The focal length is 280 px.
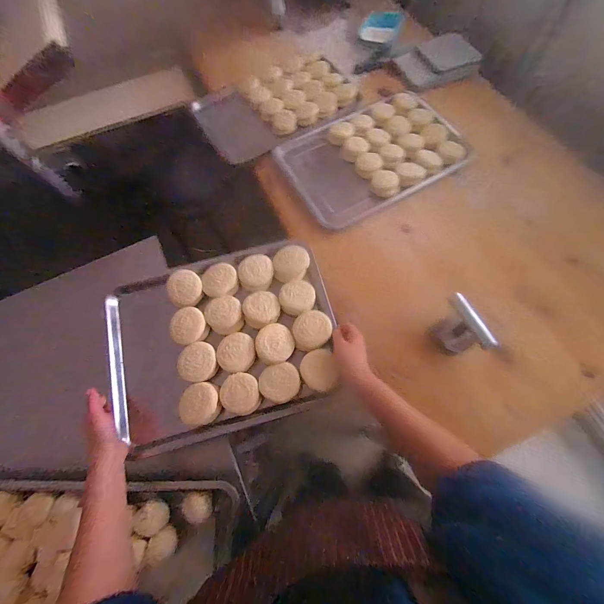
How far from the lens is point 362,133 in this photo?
778 mm

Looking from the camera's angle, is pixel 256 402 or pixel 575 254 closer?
pixel 256 402

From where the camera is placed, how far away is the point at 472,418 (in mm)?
530

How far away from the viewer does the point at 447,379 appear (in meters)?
0.568

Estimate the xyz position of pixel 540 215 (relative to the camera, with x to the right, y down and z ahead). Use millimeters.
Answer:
(574, -207, 681)

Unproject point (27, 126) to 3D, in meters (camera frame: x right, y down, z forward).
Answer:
(-0.907, -0.579, 0.933)

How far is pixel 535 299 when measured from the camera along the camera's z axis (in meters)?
0.627

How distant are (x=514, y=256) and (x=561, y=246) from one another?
0.323ft

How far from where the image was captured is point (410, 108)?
2.693 ft

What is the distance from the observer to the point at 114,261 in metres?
0.732

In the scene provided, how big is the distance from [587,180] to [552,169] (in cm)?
7.7

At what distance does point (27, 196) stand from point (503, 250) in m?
1.388

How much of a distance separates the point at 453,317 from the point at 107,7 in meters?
1.444

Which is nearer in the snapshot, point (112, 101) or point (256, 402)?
point (256, 402)

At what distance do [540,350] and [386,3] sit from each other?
145.9cm

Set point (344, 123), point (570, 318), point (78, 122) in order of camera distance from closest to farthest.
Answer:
1. point (570, 318)
2. point (344, 123)
3. point (78, 122)

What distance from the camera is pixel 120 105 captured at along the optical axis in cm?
114.6

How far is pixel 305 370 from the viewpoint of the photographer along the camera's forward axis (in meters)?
0.502

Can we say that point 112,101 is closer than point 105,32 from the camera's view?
No

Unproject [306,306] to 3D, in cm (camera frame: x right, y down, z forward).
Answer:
(0.9, 0.9, 53.6)

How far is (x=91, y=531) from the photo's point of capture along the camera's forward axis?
0.382 m

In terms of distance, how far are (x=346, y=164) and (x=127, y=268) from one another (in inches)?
25.67

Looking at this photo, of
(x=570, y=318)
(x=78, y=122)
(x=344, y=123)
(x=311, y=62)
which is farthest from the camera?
(x=78, y=122)
